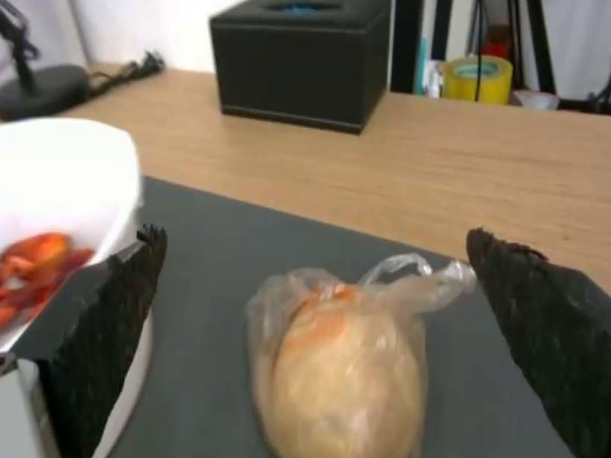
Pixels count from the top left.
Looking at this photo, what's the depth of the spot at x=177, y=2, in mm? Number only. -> 603
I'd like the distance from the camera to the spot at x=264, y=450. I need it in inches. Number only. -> 7.1
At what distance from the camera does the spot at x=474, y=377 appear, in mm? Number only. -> 202
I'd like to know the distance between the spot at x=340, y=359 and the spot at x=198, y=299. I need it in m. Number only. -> 0.131
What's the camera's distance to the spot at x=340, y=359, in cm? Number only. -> 15.9
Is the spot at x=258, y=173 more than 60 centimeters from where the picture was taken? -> No
